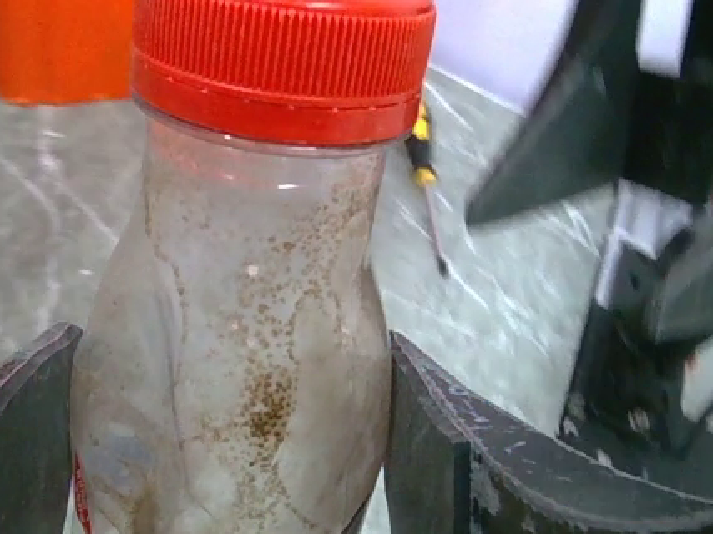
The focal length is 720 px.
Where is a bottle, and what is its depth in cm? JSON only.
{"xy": [227, 394], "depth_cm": 10.3}
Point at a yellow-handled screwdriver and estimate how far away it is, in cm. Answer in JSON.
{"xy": [424, 171], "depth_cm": 64.1}
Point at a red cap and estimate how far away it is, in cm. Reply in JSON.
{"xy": [283, 35], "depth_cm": 8.0}
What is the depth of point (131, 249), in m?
0.110
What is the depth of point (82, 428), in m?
0.122
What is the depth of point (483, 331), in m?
0.561
